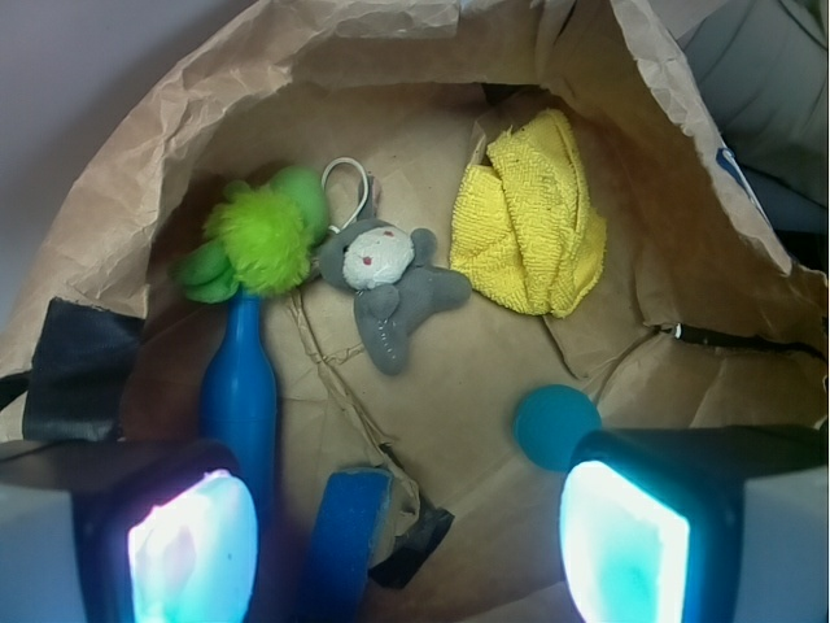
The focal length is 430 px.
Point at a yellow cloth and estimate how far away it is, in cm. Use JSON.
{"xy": [532, 227], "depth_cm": 18.4}
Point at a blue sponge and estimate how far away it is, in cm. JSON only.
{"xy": [345, 540], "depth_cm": 18.2}
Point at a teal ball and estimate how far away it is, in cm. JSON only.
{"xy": [555, 422], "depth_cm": 19.1}
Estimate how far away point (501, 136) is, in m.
0.20
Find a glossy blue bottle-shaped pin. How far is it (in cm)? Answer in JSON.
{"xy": [240, 395], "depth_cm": 17.8}
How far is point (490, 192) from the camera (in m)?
0.19
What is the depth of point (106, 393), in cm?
10.3
